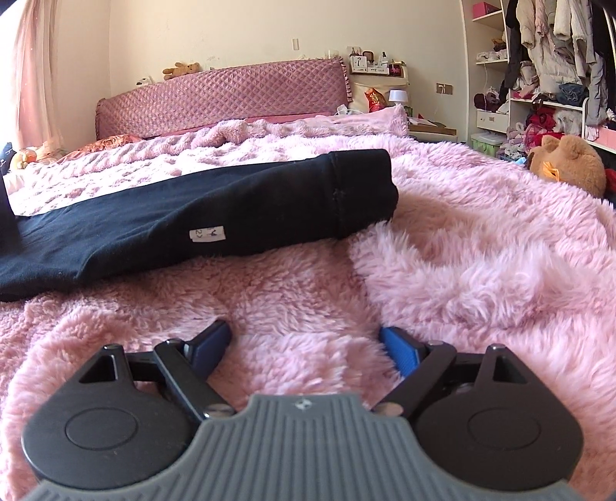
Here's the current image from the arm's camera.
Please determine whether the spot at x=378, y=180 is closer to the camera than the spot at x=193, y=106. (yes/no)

yes

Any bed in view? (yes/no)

yes

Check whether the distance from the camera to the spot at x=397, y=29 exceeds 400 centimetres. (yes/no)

no

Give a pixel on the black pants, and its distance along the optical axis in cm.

x=215, y=216, 16.1 centimetres

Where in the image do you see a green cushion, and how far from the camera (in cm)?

I can't see the green cushion here.

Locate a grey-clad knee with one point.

I can't find the grey-clad knee in this picture.

